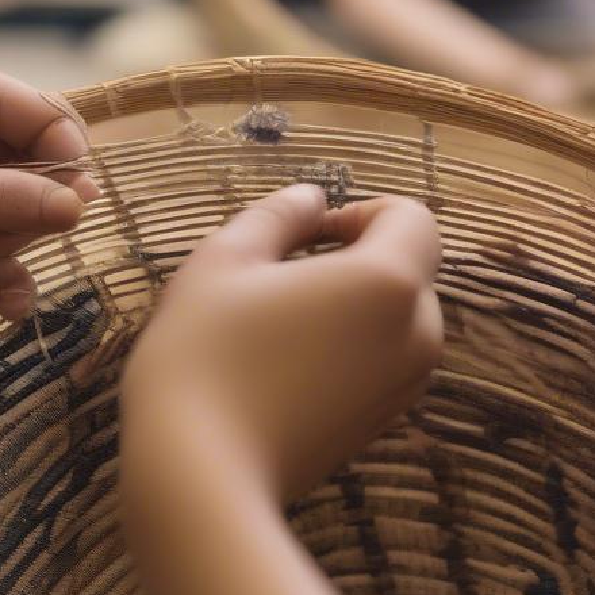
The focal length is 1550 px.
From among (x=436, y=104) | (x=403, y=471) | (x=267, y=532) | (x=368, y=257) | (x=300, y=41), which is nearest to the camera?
(x=267, y=532)

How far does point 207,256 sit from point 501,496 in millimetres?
245

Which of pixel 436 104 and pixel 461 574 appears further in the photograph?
pixel 461 574

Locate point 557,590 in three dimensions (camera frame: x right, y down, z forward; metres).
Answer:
(0.10, 0.12, 0.63)

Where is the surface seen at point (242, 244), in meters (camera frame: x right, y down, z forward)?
(-0.02, -0.02, 0.44)

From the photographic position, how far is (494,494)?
25.1 inches

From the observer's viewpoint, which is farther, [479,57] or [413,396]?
[479,57]

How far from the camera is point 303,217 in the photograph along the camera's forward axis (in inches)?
18.5

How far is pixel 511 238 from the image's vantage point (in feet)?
1.93

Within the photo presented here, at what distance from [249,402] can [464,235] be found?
0.22 metres

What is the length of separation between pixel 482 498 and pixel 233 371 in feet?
0.88

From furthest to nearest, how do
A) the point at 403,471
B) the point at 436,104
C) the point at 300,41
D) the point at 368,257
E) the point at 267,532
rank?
the point at 300,41
the point at 403,471
the point at 436,104
the point at 368,257
the point at 267,532

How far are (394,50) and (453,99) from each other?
2.35ft

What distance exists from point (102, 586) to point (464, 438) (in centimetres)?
16

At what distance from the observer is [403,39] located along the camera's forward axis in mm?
1233

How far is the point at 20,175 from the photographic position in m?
0.48

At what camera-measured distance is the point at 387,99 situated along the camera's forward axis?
1.79ft

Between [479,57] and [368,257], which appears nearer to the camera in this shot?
[368,257]

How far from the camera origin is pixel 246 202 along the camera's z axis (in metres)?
0.59

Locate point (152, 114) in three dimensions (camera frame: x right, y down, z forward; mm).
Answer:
(-55, -69, 580)

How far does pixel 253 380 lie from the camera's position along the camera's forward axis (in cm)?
40

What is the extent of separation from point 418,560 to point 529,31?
0.83m

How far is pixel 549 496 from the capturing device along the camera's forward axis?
0.62 meters
